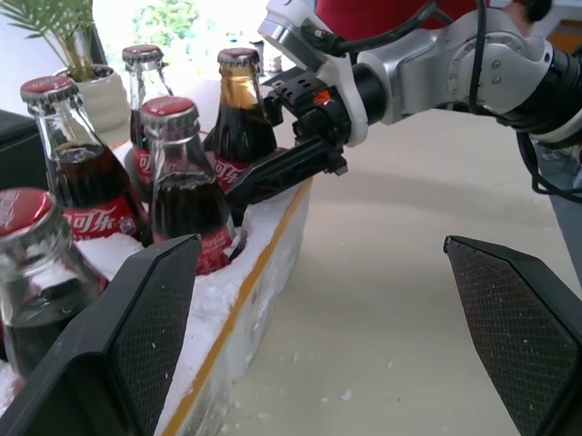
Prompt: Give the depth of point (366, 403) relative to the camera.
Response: 9.5in

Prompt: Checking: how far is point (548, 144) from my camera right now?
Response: 11.1in

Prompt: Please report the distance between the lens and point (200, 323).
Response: 7.0in

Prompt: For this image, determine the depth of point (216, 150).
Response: 10.2in

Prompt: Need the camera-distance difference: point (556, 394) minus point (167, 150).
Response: -4.8in

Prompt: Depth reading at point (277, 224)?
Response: 9.2in

